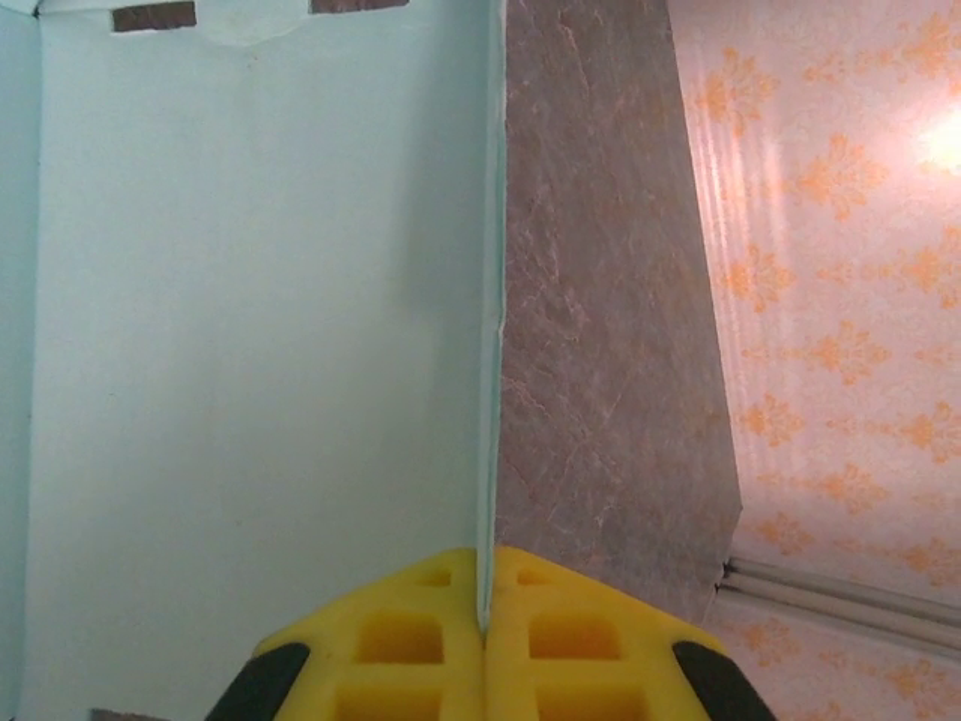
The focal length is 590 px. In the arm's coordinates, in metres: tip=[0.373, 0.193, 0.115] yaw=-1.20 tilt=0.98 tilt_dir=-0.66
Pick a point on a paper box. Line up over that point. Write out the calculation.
Paper box: pixel (251, 262)
Going straight down, the gripper lands at: (244, 502)
Error right in the image ≈ 0.003 m
Error up in the image ≈ 0.057 m
Image right, in the arm's axes = (cos(yaw), sin(yaw)) = (cos(-1.20), sin(-1.20)) = (0.362, -0.932)
Image up, in the arm's axes = (-sin(yaw), cos(yaw)) = (0.932, 0.362)
Move = error right × image right + error up × image up = 0.003 × (0.362, -0.932) + 0.057 × (0.932, 0.362) = (0.054, 0.018) m
Goal = tip + move = (0.373, 0.193) + (0.054, 0.018) = (0.427, 0.211) m
Distance to move = √(0.054² + 0.018²) = 0.057 m
Already lined up (within 0.02 m)? 0.057 ≥ 0.02, so no
